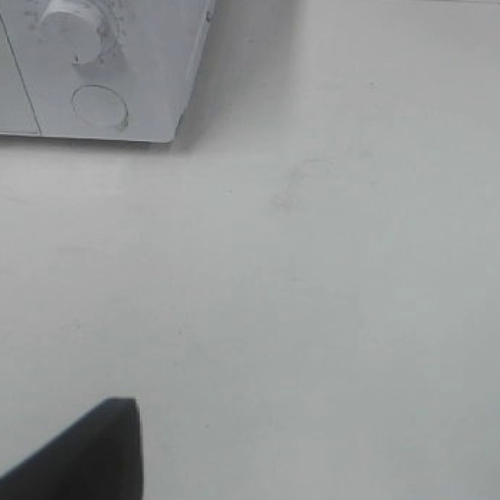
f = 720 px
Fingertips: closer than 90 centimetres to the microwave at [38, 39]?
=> Yes.
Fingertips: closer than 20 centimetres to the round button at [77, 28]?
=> No.
